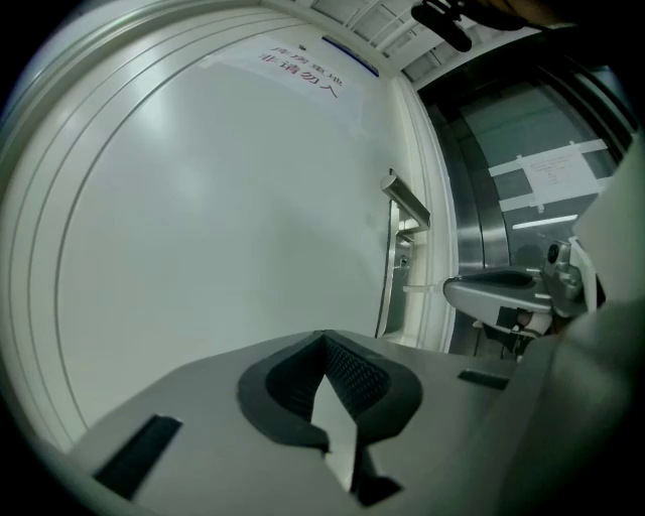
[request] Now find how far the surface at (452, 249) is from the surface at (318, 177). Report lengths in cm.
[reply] 34.8 cm
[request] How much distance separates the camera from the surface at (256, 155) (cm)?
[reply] 15.0 cm
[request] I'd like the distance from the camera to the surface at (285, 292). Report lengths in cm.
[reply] 15.9 cm
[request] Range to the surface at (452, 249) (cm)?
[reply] 30.0 cm
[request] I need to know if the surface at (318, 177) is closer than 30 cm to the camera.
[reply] yes
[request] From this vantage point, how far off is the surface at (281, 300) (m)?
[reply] 0.157 m
